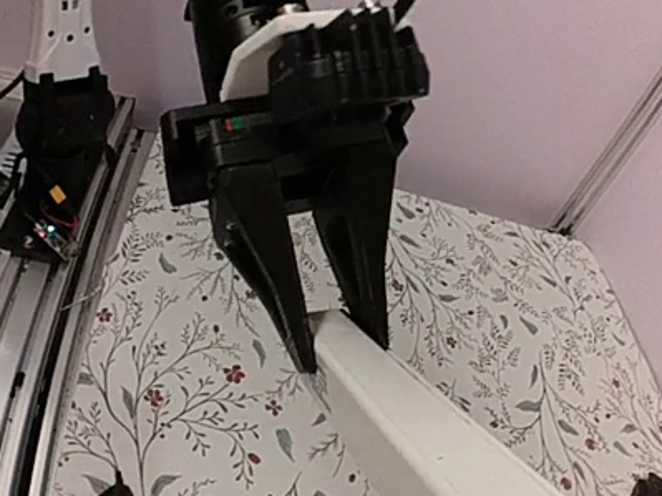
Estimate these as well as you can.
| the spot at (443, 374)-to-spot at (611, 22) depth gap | 11.7 cm |
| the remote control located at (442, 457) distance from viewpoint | 12.6 cm |
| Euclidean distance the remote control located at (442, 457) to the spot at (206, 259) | 47.6 cm |
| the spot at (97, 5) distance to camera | 62.9 cm |
